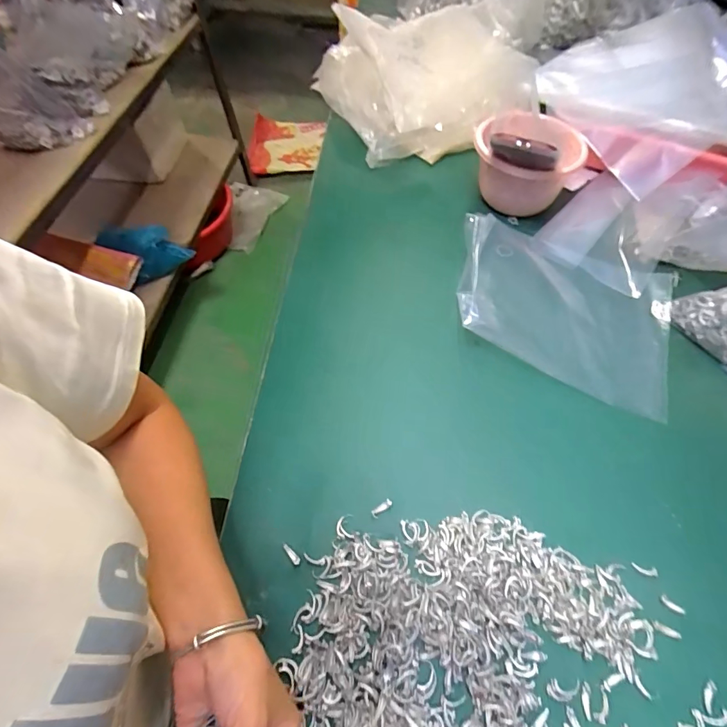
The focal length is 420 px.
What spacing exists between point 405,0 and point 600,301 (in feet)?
3.123

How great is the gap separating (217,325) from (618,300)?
1.229 meters

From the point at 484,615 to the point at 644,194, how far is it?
0.570 meters

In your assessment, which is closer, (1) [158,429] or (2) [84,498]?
(2) [84,498]

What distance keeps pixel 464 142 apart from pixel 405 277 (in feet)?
0.876

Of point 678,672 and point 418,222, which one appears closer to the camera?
point 678,672

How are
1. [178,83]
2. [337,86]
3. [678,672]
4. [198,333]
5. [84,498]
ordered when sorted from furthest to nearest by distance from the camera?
1. [178,83]
2. [198,333]
3. [337,86]
4. [678,672]
5. [84,498]

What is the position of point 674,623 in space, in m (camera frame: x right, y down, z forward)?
(0.257, 0.214, 0.312)

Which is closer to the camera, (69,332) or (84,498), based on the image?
(84,498)

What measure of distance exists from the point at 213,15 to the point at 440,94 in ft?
7.155

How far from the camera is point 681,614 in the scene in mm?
315

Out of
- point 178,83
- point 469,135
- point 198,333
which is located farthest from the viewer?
point 178,83

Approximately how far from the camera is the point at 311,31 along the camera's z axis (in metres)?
2.237

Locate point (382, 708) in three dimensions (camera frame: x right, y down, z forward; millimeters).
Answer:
(15, 249, 285)

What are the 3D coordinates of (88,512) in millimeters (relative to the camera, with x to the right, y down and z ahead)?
(-140, 77, 221)

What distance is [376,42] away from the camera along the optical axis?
0.645m

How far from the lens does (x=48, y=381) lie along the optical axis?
0.788 ft

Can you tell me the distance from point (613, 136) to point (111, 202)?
1515 mm

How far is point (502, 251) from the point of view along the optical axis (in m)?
0.555

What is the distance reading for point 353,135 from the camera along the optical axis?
70.1 centimetres

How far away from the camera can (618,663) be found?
298 mm

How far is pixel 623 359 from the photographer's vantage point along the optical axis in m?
0.457

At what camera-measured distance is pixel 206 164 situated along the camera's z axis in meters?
1.552
